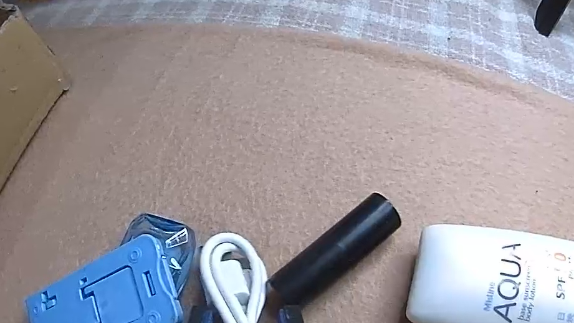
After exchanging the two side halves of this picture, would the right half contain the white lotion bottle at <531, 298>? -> no
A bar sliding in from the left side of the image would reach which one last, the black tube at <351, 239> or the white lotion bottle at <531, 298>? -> the white lotion bottle
